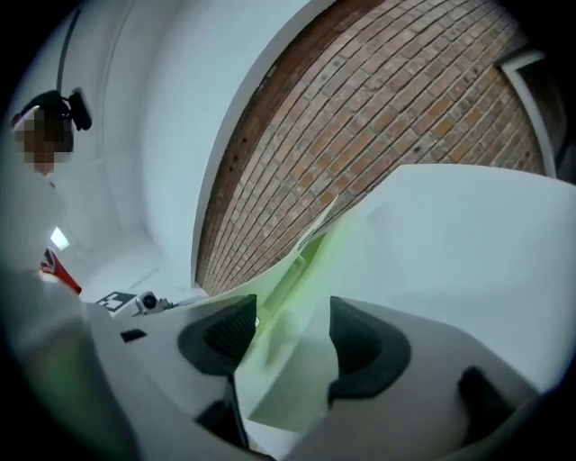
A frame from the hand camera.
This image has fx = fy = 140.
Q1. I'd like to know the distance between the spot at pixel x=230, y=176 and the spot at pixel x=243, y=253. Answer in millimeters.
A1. Estimated: 604 millimeters.

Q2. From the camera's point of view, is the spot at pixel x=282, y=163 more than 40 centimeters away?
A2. Yes

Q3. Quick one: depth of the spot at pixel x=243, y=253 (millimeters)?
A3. Roughly 1070 millimeters from the viewpoint.

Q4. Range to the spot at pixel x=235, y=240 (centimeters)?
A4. Its depth is about 104.1 centimeters.

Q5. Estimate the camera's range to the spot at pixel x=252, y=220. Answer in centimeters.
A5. Its depth is about 86.2 centimeters.

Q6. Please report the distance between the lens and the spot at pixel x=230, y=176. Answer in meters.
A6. 0.781 meters, roughly.

